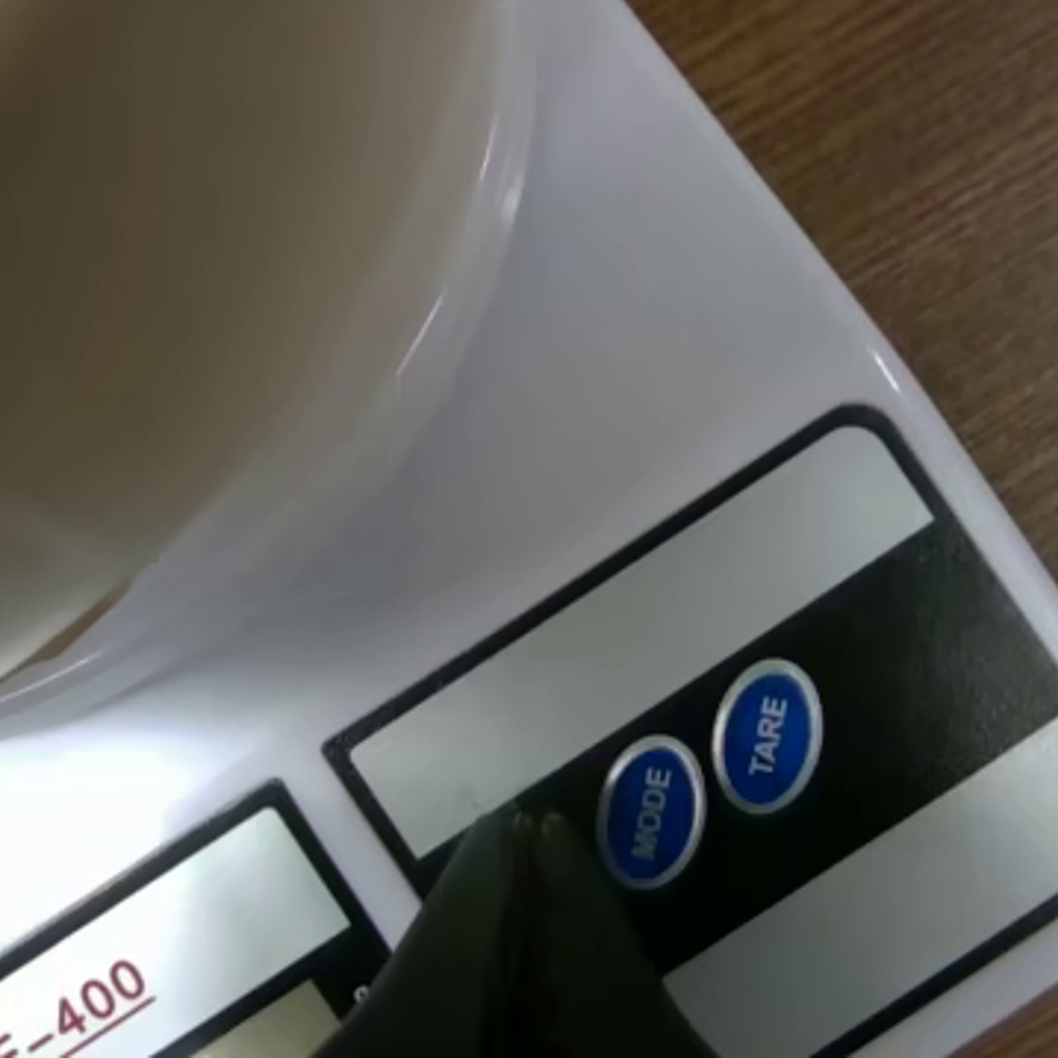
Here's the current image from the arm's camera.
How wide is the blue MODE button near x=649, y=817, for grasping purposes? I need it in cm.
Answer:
Probably around 1.1 cm.
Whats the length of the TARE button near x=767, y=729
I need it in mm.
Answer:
Best guess, 15 mm.
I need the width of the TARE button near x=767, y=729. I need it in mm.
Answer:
11 mm or so.
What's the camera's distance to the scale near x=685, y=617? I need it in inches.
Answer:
That's 3.9 in.
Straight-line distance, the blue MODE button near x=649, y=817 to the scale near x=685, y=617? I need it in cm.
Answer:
Just about 2.1 cm.
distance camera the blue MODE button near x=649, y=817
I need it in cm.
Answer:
9.8 cm.
